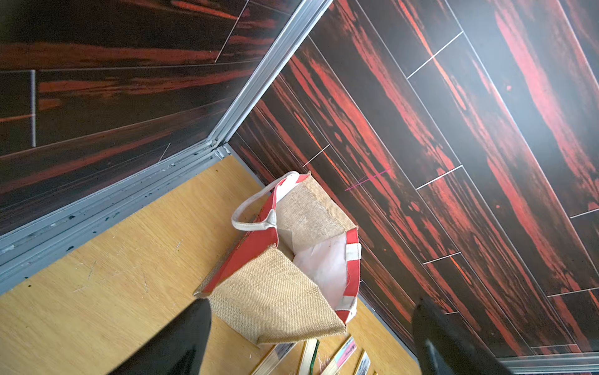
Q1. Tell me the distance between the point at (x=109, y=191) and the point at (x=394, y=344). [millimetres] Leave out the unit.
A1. 993

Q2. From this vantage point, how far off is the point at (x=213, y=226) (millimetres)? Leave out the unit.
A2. 515

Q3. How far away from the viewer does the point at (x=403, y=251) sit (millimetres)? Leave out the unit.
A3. 643

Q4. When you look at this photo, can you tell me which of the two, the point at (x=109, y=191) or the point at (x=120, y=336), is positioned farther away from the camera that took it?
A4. point at (x=109, y=191)

